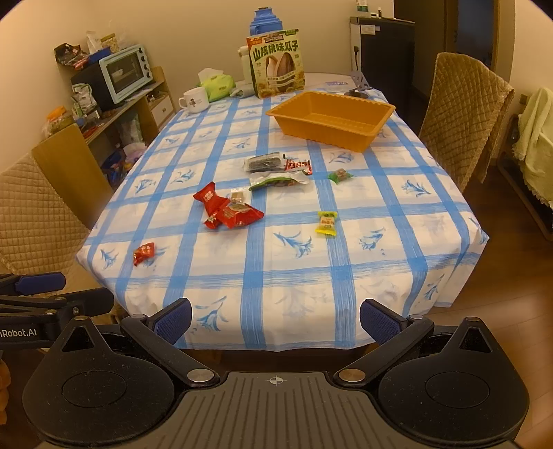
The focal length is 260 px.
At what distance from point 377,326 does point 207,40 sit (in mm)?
1749

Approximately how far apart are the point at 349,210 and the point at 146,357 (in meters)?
0.402

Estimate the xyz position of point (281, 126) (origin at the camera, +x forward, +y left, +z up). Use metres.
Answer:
(0.606, -0.014, 0.280)

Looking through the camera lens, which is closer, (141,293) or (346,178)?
(141,293)

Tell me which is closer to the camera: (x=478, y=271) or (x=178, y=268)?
(x=178, y=268)

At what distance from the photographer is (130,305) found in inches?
14.24

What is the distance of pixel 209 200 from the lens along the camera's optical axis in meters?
0.453

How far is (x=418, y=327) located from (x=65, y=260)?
1.284 metres

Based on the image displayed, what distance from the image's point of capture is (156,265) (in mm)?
400

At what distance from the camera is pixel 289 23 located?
43.96 inches

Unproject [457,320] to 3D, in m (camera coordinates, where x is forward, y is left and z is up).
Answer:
(0.942, -0.837, -0.377)

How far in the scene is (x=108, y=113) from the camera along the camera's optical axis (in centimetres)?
103.7

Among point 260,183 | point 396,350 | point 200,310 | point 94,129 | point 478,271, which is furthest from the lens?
point 478,271

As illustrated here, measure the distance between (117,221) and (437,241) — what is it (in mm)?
625

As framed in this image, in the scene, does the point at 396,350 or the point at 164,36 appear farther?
the point at 164,36

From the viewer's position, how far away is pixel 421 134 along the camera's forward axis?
106.6 cm

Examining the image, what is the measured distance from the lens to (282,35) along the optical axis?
0.685 metres

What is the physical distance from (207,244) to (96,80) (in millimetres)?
1324

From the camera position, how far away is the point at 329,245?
0.382 metres

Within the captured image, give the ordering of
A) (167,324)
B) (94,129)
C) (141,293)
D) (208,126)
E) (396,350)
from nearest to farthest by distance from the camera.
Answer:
(396,350) → (167,324) → (141,293) → (208,126) → (94,129)

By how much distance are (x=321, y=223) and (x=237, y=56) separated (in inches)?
58.02

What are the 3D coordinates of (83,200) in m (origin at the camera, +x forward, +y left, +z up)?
(1.038, 0.982, 0.194)

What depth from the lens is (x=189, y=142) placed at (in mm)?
685
